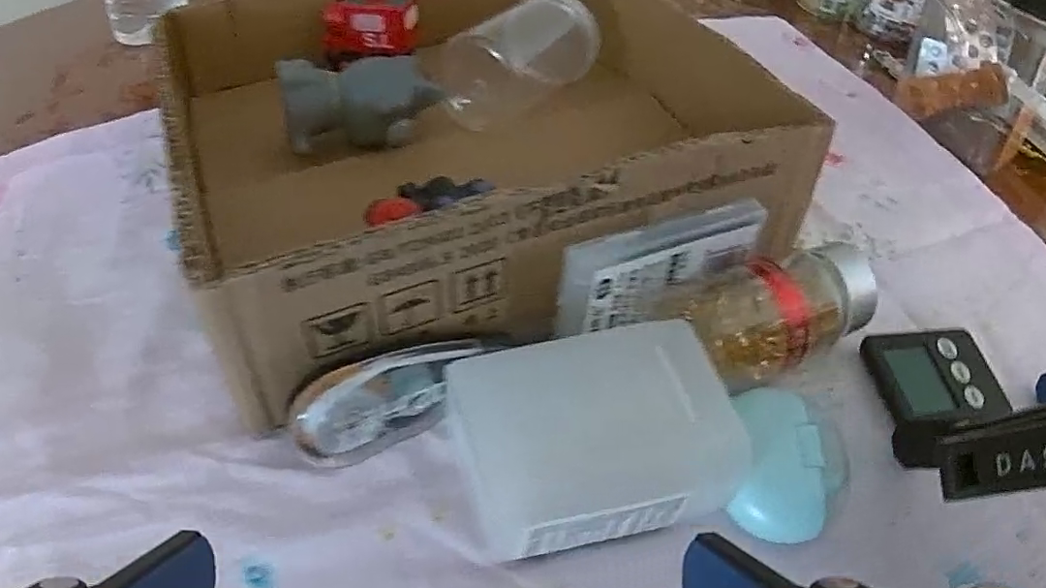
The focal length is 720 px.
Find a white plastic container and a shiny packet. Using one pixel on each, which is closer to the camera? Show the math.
White plastic container: pixel (589, 430), depth ≈ 20.7 cm
Shiny packet: pixel (361, 401), depth ≈ 22.8 cm
Compare the depths: 20.7 < 22.8
Answer: white plastic container
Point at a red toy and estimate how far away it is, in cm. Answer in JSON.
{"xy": [371, 23], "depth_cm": 35.5}
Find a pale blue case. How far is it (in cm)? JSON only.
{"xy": [787, 479], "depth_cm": 21.5}
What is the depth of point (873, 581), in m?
0.210
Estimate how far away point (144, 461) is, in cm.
24.0
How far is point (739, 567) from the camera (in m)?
0.112
